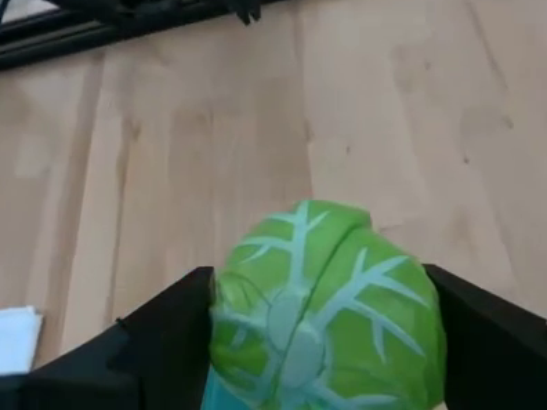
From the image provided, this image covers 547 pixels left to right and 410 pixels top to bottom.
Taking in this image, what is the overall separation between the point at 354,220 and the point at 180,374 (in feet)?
0.14

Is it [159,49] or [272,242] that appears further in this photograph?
[159,49]

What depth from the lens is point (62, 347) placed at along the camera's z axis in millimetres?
386

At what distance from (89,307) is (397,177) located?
0.29m

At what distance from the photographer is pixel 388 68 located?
1.449 ft

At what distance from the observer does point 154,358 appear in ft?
0.21

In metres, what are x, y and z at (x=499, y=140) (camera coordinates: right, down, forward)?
(0.191, -0.055, 0.379)

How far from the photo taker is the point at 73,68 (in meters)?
0.56

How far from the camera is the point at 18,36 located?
1.923 feet

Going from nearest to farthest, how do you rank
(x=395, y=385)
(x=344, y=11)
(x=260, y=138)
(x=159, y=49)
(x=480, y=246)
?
(x=395, y=385)
(x=480, y=246)
(x=260, y=138)
(x=344, y=11)
(x=159, y=49)

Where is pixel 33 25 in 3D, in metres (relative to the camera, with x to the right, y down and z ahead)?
(-0.313, -0.234, 0.581)

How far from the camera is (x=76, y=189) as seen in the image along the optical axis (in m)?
0.46

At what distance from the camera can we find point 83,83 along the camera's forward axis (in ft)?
1.77

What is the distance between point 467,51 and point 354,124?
0.435 feet

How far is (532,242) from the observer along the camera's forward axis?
1.101ft

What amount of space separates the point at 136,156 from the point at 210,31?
0.18m

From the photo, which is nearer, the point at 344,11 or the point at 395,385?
the point at 395,385

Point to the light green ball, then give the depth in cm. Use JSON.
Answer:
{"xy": [326, 323], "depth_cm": 7.6}
